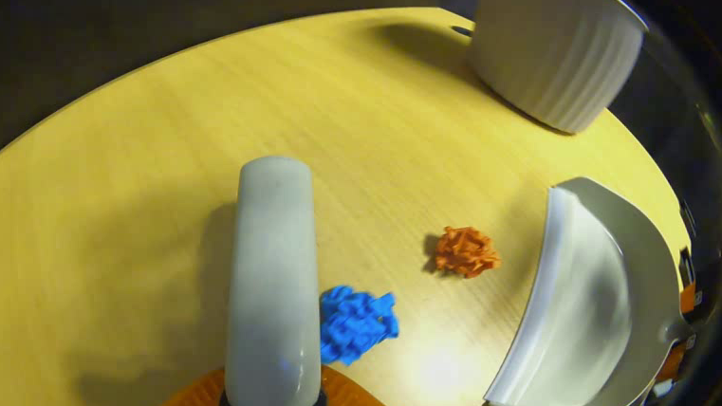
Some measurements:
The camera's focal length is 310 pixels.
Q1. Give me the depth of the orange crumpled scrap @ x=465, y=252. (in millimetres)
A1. approx. 172 millimetres

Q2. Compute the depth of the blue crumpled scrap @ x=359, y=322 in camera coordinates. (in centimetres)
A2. approx. 13 centimetres

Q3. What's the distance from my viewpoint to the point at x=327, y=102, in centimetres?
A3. approx. 25 centimetres

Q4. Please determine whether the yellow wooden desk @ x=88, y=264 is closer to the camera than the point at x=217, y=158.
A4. yep

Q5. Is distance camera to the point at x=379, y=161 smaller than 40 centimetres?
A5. yep

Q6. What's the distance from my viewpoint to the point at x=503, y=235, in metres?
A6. approx. 0.20 metres

